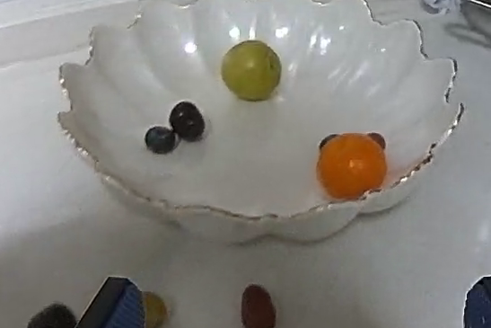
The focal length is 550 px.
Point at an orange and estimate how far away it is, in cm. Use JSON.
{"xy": [353, 161], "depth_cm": 34.7}
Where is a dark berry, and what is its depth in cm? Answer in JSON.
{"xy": [188, 125], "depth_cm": 39.5}
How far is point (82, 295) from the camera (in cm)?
30.3
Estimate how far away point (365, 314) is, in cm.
30.6
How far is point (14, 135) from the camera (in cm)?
41.5
